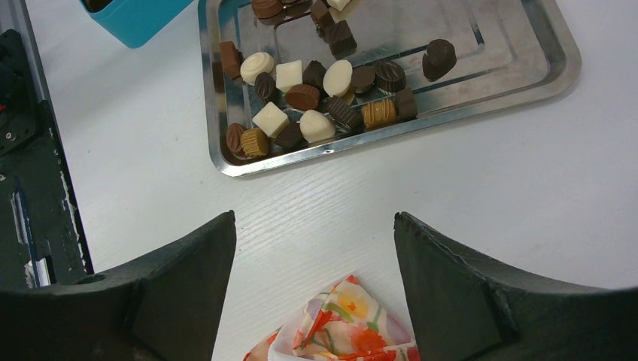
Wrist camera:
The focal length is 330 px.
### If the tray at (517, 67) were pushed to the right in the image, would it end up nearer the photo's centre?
no

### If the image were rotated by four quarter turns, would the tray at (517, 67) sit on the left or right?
right

